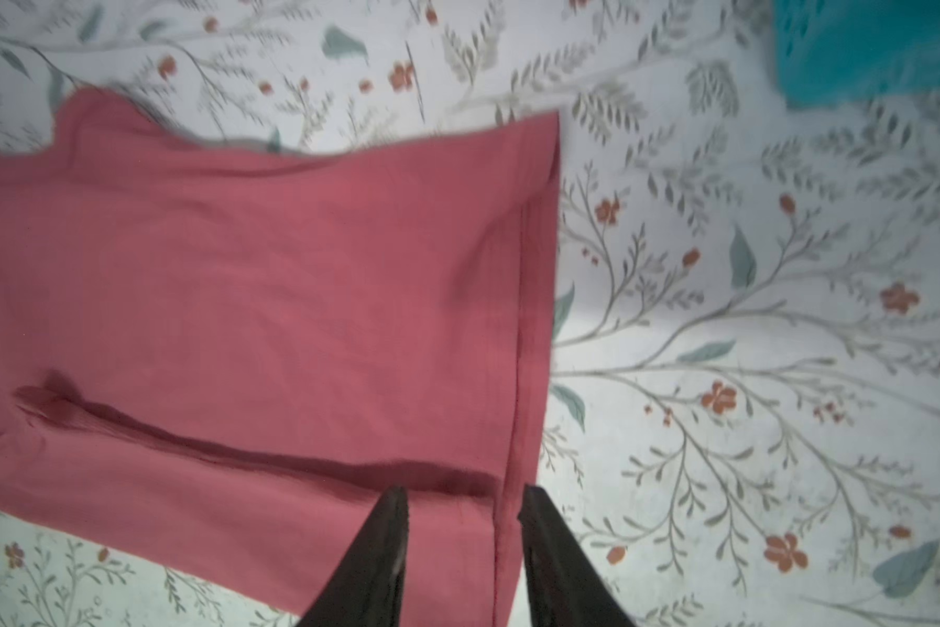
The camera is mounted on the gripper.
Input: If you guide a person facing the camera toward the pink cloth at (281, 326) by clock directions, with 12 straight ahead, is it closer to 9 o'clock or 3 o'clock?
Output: 3 o'clock.
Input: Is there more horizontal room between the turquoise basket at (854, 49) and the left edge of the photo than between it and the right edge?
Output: Yes.
